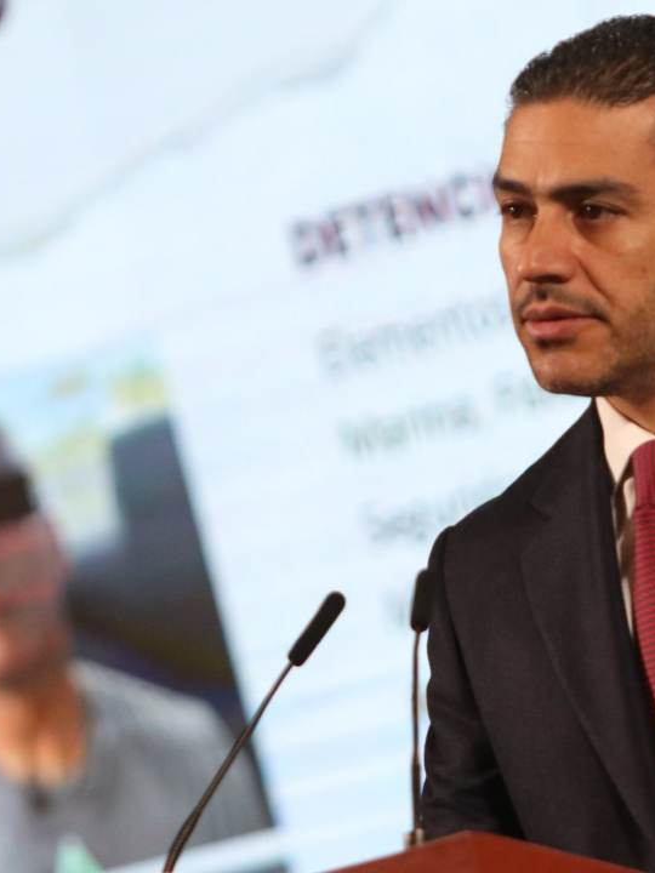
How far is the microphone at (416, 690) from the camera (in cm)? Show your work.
Opposite edges: (420, 571), (416, 846)
True size across the line of sight ≈ 32.9 cm
Apparent size = √((420 - 416)² + (846 - 571)²) = 275 px
Focal length ≈ 3920 px
Depth = focal length · true size / apparent size = 3920 · 32.9 / 275 = 469.0 cm
